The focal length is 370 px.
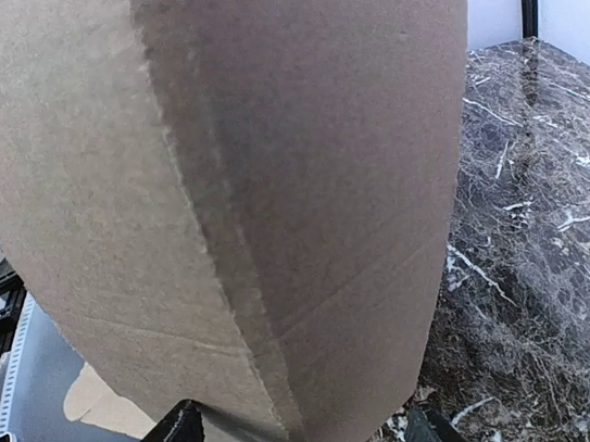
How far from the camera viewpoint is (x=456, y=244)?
389 mm

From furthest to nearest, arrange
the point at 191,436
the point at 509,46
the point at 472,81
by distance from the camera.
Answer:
1. the point at 509,46
2. the point at 472,81
3. the point at 191,436

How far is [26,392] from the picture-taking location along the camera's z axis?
1.412ft

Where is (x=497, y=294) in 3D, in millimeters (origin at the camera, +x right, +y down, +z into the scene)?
(204, 74, 332)

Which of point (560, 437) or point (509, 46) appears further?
point (509, 46)

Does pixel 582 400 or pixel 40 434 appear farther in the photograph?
pixel 40 434

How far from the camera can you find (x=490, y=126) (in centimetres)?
50.4

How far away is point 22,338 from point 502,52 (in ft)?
3.558

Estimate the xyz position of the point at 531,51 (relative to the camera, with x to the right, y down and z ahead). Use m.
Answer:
(0.497, -0.364, 0.622)

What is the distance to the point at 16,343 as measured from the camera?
510 millimetres

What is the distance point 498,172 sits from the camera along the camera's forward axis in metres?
0.439

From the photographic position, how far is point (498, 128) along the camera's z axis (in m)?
0.495

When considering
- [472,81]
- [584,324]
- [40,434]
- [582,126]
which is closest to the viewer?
[584,324]

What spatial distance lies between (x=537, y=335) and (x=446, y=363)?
3.72 inches

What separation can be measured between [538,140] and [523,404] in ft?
1.227

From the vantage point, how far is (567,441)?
0.214m

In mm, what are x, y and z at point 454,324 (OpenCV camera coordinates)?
(155, 100, 329)

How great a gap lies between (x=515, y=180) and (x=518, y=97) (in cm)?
21.8

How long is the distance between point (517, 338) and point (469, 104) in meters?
0.409

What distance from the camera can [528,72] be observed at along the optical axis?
574 millimetres

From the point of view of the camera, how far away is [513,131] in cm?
47.9

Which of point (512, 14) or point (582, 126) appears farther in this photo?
point (512, 14)

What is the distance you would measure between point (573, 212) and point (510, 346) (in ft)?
0.640
